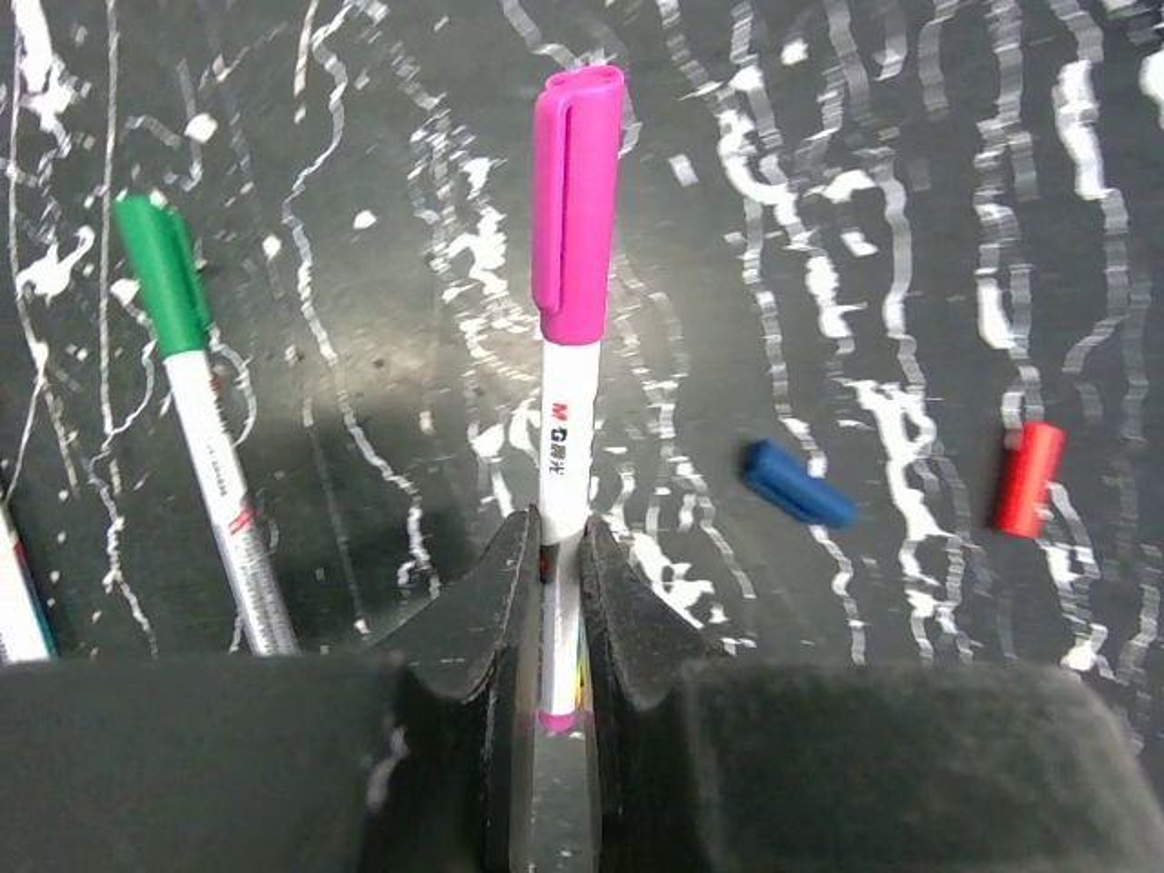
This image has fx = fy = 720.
Input: After rotating the image a quarter turn to the left, would the blue cap @ (773, 473) sit below or above the green cap @ (155, 237)?
1: above 2: below
Output: 1
Input: If the blue cap @ (773, 473) and the green cap @ (155, 237) traded places, would the green cap @ (155, 237) then be on the left or right of the blue cap @ (773, 473) in the photo?
1: right 2: left
Output: 1
